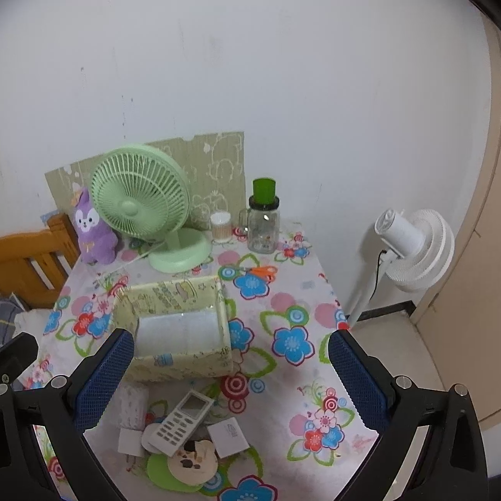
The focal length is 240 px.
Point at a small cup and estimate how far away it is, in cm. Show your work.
Position in the image: (221, 227)
Opposite edges: (219, 211), (222, 241)
Size in the image = √((222 − 219)² + (241 − 211)²) = 30 px
Physical size ≈ 8.1 cm
Distance from the camera = focal length × physical size ÷ size in the image = 240 × 8.1 ÷ 30 = 64.8 cm
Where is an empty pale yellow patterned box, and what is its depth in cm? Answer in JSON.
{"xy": [179, 366], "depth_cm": 32.3}
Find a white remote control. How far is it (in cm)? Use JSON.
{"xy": [182, 422], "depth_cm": 28.9}
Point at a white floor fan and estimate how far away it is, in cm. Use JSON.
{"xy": [410, 247], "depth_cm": 57.4}
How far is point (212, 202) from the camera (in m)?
0.66
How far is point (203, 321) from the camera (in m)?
0.46
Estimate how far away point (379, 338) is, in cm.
112.2
